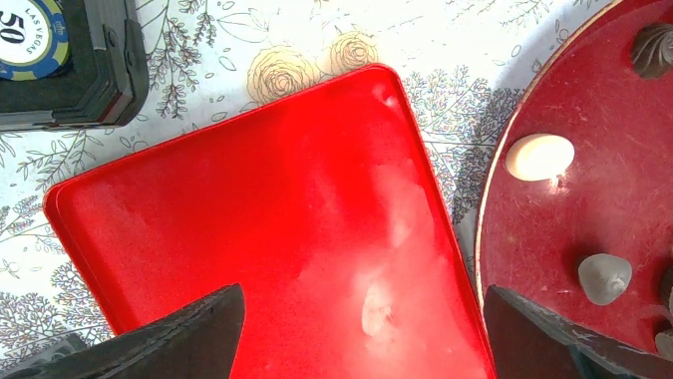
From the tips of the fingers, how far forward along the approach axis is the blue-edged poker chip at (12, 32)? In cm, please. about 9.3 cm
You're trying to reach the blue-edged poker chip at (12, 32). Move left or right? left
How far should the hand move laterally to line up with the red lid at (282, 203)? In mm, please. 49 mm left
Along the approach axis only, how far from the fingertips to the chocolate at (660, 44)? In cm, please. about 15.5 cm
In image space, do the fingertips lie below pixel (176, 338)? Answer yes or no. no
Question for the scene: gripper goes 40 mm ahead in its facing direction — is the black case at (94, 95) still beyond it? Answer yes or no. yes
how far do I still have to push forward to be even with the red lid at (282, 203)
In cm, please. about 9.4 cm
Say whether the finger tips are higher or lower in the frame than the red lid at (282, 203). lower
